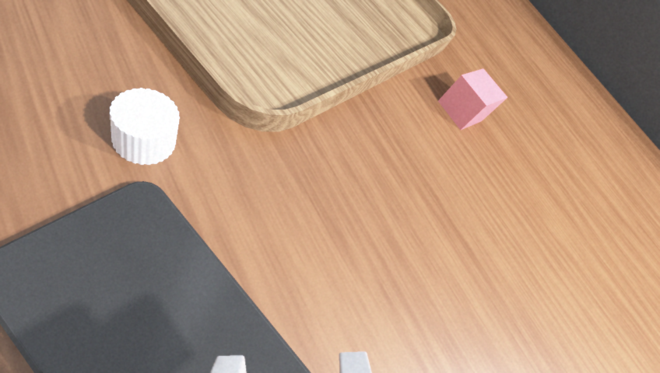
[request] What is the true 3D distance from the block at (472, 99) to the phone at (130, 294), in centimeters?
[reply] It's about 25.3 centimeters.
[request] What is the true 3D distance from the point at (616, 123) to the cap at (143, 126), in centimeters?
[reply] It's about 45.1 centimeters.
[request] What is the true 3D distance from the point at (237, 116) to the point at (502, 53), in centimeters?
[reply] It's about 29.5 centimeters.
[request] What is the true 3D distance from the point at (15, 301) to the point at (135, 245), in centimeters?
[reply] It's about 4.4 centimeters.
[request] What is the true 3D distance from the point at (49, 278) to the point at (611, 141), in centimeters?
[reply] It's about 46.2 centimeters.
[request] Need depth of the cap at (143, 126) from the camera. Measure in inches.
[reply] Close to 7.5 inches.
